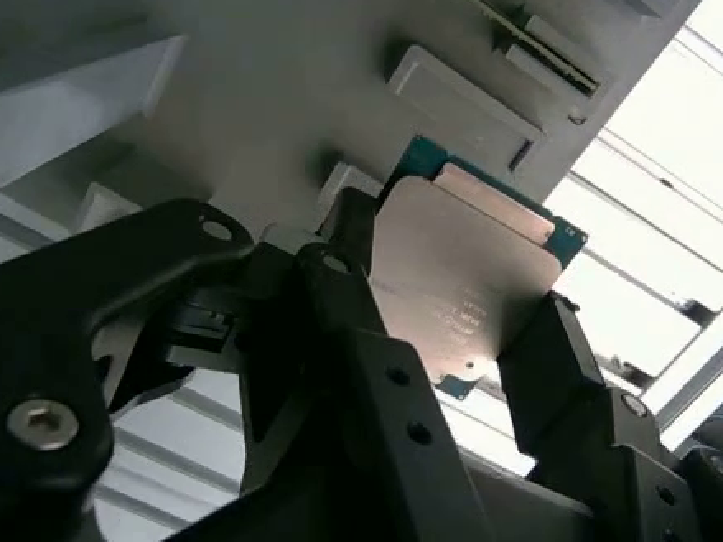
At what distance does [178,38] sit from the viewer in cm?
23.1

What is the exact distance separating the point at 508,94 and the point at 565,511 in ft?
0.576

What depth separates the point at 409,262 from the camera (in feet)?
0.462

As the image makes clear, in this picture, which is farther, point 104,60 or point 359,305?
point 104,60

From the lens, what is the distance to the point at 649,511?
0.269ft

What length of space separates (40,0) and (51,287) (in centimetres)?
19.2

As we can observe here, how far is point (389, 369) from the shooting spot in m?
0.086

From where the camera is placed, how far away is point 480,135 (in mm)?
228

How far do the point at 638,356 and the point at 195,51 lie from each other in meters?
0.219

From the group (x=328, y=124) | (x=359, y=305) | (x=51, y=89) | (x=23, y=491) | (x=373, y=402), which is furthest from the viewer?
(x=328, y=124)

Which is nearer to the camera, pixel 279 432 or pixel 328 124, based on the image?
pixel 279 432

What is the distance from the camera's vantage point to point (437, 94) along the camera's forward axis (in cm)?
22.3

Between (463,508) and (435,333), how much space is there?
80 mm

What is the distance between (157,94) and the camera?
0.241 metres

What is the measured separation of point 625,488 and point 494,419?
0.220 m

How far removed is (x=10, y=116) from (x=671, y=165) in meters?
0.218

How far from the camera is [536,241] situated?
5.46 inches

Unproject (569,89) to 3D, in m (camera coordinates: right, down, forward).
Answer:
(0.067, -0.058, 0.208)

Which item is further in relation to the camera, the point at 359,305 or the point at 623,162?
the point at 623,162

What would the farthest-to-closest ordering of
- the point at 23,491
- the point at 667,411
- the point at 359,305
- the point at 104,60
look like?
the point at 667,411
the point at 104,60
the point at 359,305
the point at 23,491

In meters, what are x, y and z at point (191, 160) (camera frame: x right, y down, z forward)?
(-0.063, -0.041, 0.251)

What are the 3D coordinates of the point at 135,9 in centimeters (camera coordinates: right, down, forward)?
(-7.6, -8.9, 23.1)

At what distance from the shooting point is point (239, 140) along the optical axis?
0.810 feet
